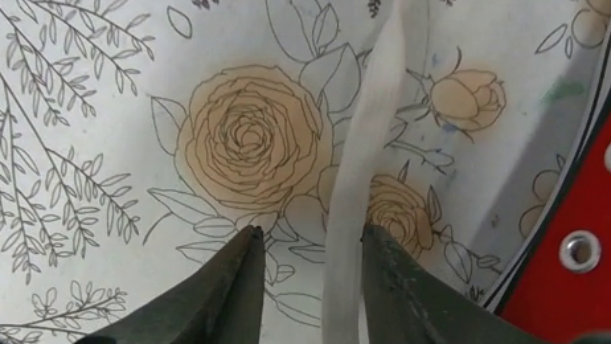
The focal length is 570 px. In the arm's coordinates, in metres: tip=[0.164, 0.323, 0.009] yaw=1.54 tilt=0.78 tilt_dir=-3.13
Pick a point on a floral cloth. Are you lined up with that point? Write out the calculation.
Floral cloth: at (62, 23)
Where the gripper would land, going straight down: (312, 235)
Error right in the picture ≈ -0.066 m
Error up in the picture ≈ 0.057 m
Picture right, in the arm's axes = (cos(yaw), sin(yaw)) = (cos(1.54), sin(1.54)) = (0.031, 1.000)
Picture up, in the arm's axes = (-sin(yaw), cos(yaw)) = (-1.000, 0.031)
Move = error right × picture right + error up × picture up = -0.066 × (0.031, 1.000) + 0.057 × (-1.000, 0.031) = (-0.059, -0.064) m
Target = tip + move = (0.164, 0.323) + (-0.059, -0.064) = (0.105, 0.259) m
Distance to move = √((-0.059)² + (-0.064)²) = 0.087 m
Lined up (within 0.02 m)? 0.087 ≥ 0.02, so no
